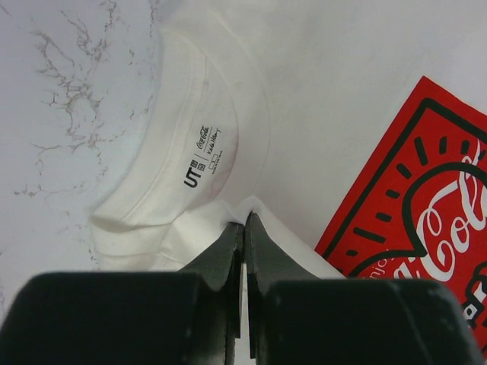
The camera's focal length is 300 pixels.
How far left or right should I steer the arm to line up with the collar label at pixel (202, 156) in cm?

Left by 3.2 cm.

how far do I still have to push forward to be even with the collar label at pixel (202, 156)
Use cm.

Approx. 7.5 cm.

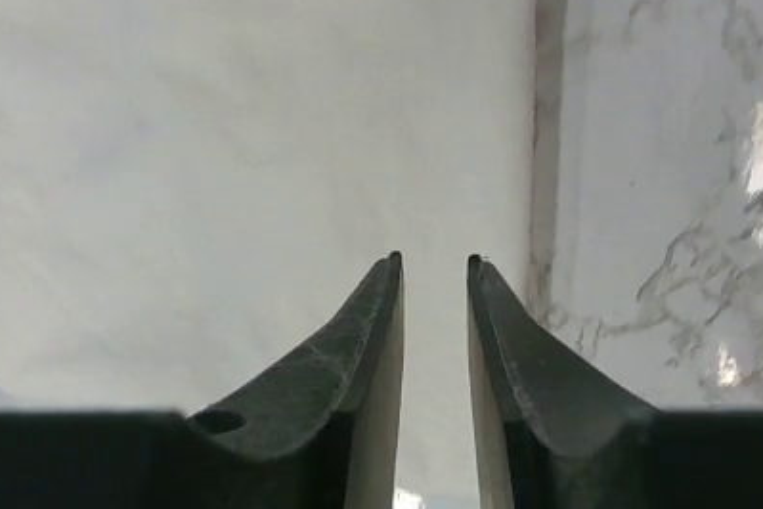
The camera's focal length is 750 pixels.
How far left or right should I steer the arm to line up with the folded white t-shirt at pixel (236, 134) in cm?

Left by 7.9 cm.

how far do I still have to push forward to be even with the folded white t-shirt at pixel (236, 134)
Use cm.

Approx. 12.4 cm.

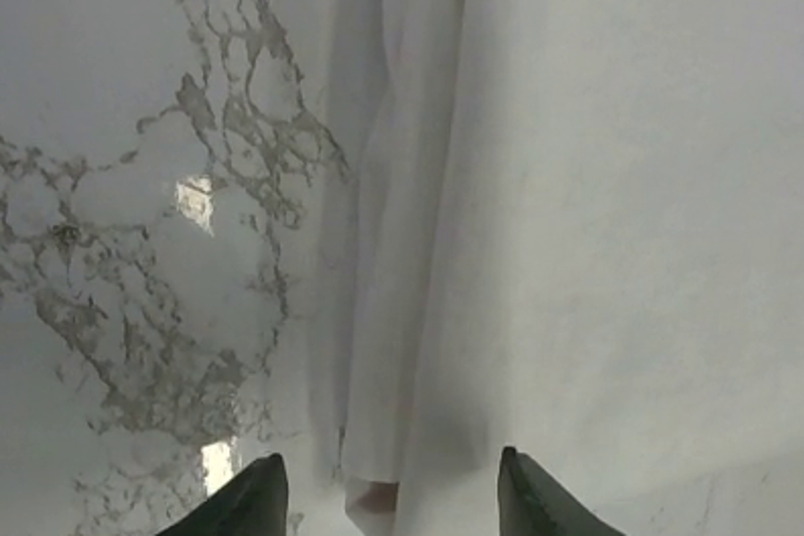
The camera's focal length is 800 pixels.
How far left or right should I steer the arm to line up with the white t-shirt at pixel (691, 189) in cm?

Right by 6.4 cm.

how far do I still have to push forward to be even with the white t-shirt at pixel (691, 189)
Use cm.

Approx. 5.6 cm.

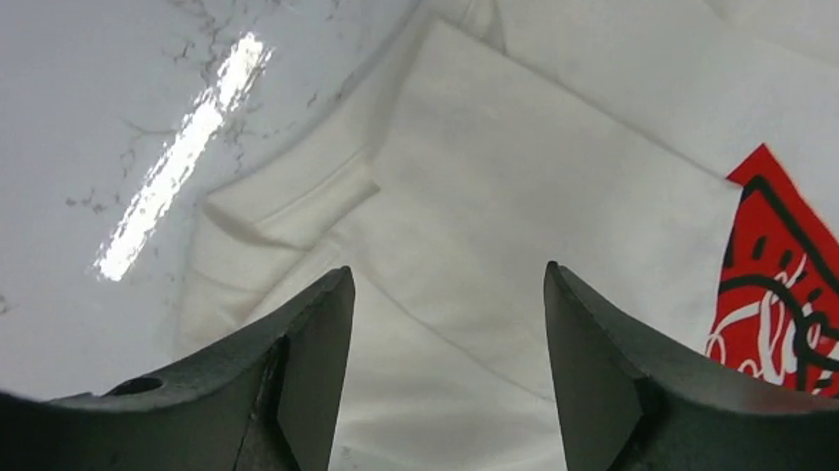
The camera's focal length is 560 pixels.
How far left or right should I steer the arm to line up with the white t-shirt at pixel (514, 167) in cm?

Right by 3.1 cm.

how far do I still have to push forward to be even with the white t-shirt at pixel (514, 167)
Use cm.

Approx. 9.7 cm.

